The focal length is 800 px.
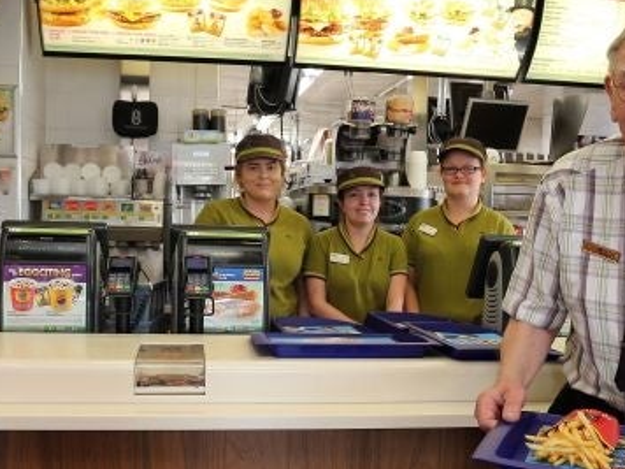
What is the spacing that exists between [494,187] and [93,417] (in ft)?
13.6

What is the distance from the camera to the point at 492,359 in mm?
2019

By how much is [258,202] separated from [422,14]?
67.2 inches

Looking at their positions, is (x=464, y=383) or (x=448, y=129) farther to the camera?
(x=448, y=129)

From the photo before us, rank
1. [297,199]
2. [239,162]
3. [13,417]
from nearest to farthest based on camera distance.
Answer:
1. [13,417]
2. [239,162]
3. [297,199]

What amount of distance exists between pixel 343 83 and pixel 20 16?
20.3 ft

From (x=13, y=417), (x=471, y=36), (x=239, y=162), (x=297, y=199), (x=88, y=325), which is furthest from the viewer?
(x=297, y=199)

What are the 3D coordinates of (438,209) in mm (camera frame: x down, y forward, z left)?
(-113, 3951, -606)

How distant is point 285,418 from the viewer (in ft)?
5.81

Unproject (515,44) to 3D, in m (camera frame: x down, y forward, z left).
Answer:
(-1.05, 4.64, -1.13)

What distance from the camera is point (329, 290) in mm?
3665

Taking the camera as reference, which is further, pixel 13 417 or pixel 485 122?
pixel 485 122

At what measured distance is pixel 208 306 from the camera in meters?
2.35

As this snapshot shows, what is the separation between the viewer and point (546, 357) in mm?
2094

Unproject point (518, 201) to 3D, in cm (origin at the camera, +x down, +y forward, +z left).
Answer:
(-21, 543, -137)

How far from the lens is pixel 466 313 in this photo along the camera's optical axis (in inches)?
148

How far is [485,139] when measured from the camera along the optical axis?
5553 millimetres

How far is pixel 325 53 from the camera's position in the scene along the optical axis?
4.39m

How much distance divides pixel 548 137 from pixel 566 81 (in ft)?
5.01

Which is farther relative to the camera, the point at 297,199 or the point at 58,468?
the point at 297,199

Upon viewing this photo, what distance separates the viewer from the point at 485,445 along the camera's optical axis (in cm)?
156

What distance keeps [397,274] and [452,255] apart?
0.31 m

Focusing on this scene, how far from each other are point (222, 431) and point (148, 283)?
78cm
